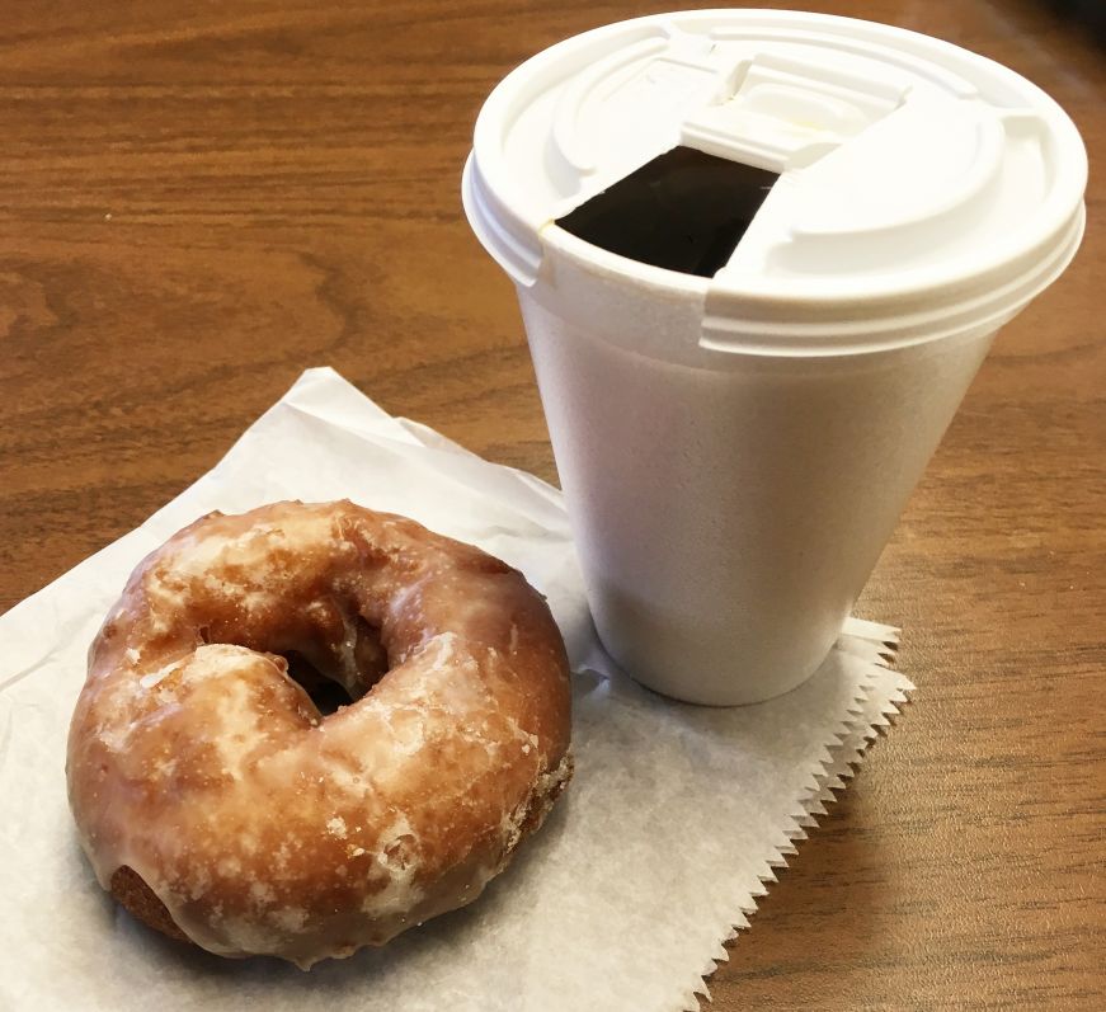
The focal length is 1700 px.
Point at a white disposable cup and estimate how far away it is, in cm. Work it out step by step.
Position in the image: (730, 464)
Edge pixels: (542, 398), (898, 514)
Apparent size = √((898 - 542)² + (514 - 398)²) = 374 px
Physical size ≈ 6.4 cm
Distance = focal length · physical size / apparent size = 1700 · 6.4 / 374 = 29.1 cm
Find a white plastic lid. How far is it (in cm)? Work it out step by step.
Position in the image: (845, 153)
Edge pixels: (479, 122), (1083, 213)
Apparent size = √((1083 - 479)² + (213 - 122)²) = 611 px
Physical size ≈ 10.2 cm
Distance = focal length · physical size / apparent size = 1700 · 10.2 / 611 = 28.4 cm
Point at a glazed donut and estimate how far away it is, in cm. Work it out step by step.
Position in the image: (291, 772)
Edge pixels: (74, 814), (561, 643)
Apparent size = √((561 - 74)² + (814 - 643)²) = 516 px
Physical size ≈ 8.9 cm
Distance = focal length · physical size / apparent size = 1700 · 8.9 / 516 = 29.3 cm
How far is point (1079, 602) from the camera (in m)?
0.357
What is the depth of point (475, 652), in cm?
30.3
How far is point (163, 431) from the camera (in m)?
0.394
